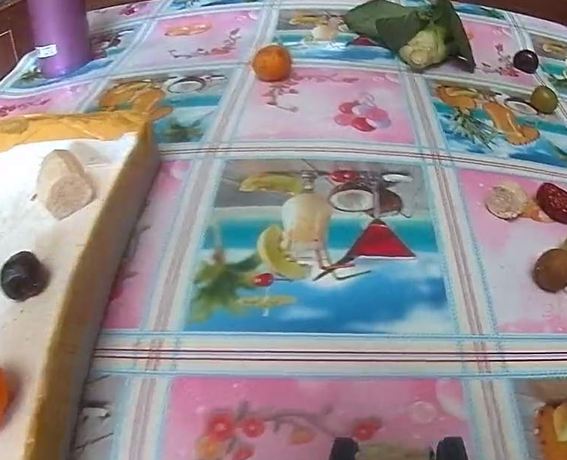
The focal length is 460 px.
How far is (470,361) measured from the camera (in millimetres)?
179

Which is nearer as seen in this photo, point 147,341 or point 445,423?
point 445,423

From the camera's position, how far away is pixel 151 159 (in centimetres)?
26.3

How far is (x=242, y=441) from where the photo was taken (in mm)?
159

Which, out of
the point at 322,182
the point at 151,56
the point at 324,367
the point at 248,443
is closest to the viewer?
the point at 248,443

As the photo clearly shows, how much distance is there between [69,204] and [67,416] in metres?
0.14

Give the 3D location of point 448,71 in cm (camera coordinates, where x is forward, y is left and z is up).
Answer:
(40.1, -14.6, 15.7)

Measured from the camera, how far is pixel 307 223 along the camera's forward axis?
24.4 centimetres

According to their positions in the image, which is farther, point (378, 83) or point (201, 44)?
point (201, 44)

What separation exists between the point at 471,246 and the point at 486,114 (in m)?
0.16

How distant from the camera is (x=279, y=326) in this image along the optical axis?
197mm

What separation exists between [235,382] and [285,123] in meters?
0.20

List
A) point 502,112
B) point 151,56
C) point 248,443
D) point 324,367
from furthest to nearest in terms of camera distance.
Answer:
point 151,56
point 502,112
point 324,367
point 248,443

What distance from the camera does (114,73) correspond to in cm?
41.7

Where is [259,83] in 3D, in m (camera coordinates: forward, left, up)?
(0.373, 0.025, 0.123)

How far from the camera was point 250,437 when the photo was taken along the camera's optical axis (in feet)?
0.53

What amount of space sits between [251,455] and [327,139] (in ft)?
0.68

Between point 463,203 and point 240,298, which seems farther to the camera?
point 463,203

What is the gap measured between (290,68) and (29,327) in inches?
11.67

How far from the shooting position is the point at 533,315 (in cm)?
19.5

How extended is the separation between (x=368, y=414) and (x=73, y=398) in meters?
0.12

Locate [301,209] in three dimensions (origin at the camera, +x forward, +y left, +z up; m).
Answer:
(0.252, -0.010, 0.011)

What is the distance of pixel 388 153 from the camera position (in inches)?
11.41
